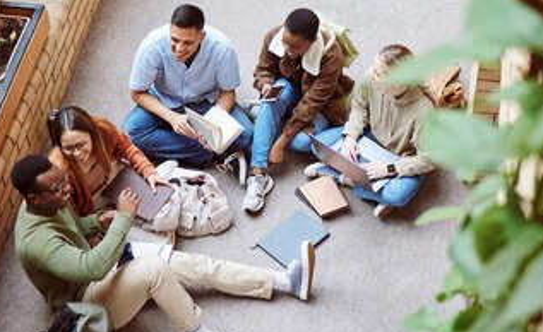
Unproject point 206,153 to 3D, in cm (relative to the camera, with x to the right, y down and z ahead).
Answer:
(-32, -6, 521)

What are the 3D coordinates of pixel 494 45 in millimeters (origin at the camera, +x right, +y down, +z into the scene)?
(327, -177, 1546)

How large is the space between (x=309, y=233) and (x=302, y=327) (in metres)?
0.50

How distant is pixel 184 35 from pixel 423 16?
4.99 feet

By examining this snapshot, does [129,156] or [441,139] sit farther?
[129,156]

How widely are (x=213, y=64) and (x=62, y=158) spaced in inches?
35.9

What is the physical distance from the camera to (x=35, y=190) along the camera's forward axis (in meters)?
4.22

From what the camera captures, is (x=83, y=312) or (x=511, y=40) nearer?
(x=511, y=40)

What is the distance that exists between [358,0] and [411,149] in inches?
45.5

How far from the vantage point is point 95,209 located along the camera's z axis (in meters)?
4.89

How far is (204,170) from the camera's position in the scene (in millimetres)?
5277

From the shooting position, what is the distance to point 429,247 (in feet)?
16.0

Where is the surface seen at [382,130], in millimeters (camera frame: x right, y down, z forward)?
(532, -168, 5034)

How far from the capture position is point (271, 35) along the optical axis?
5123mm

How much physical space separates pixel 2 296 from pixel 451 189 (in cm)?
219

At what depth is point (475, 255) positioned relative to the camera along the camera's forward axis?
5.23 ft

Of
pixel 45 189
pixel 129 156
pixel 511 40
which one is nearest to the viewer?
pixel 511 40

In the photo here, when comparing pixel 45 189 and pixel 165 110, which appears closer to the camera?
pixel 45 189

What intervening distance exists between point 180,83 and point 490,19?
12.5 ft

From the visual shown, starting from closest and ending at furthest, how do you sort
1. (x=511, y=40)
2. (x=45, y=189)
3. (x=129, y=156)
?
(x=511, y=40)
(x=45, y=189)
(x=129, y=156)

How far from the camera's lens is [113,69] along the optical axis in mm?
5647

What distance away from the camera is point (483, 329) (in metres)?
1.58

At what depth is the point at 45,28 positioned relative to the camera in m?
5.35
